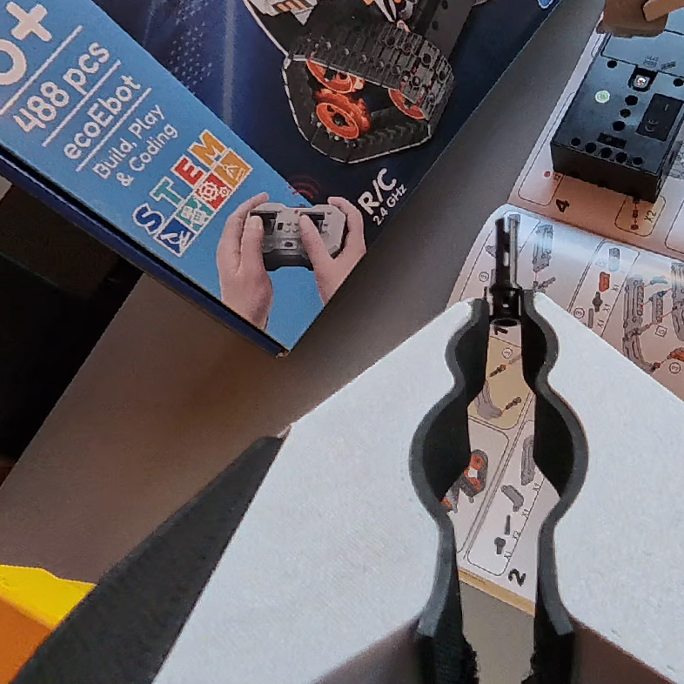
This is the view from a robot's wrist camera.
[INFO] nearer to lens (pixel column 551, row 323 / pixel column 111, row 576): pixel column 111, row 576
[INFO] straight-line distance pixel column 551, row 323 to pixel column 497, row 405 (mm): 214
[INFO] range to pixel column 497, row 405 (mm): 323
[INFO] pixel column 343, row 470 z-depth (mm): 92
[INFO] camera depth of pixel column 551, row 378 (mm): 102
[INFO] pixel column 491, row 409 camera range (mm): 323
[INFO] pixel column 491, row 409 ↔ pixel column 111, row 576 distance (mm): 259
